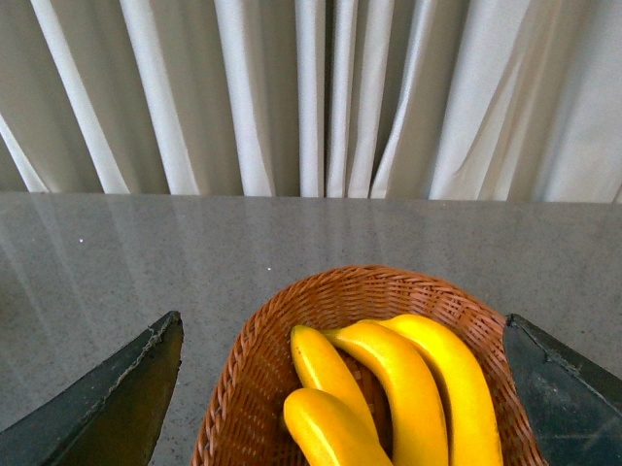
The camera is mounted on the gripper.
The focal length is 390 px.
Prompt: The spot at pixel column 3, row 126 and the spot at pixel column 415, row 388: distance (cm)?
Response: About 74.4 centimeters.

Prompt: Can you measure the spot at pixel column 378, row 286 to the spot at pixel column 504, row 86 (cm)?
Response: About 34.3 centimeters.

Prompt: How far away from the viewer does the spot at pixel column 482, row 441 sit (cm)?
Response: About 25.4 centimeters.

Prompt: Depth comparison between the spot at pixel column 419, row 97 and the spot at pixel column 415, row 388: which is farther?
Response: The spot at pixel column 419, row 97.

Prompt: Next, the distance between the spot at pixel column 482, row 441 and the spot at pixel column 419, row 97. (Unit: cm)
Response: About 46.2 centimeters.

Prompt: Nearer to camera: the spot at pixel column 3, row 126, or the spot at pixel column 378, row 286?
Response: The spot at pixel column 378, row 286.

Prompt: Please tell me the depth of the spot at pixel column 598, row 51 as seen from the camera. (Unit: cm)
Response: About 50.7 centimeters.

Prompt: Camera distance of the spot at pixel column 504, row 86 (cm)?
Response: About 51.7 centimeters.

